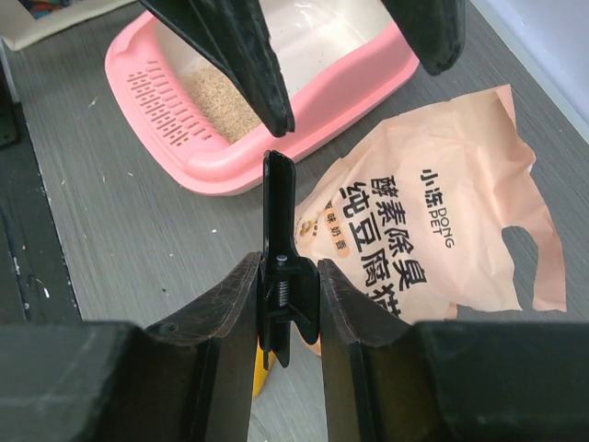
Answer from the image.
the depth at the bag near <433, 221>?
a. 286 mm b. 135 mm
a
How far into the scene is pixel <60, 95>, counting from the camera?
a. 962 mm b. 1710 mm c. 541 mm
c
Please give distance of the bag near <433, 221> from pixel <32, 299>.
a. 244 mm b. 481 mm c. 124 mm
b
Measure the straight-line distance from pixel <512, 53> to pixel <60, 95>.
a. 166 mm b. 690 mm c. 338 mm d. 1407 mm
b
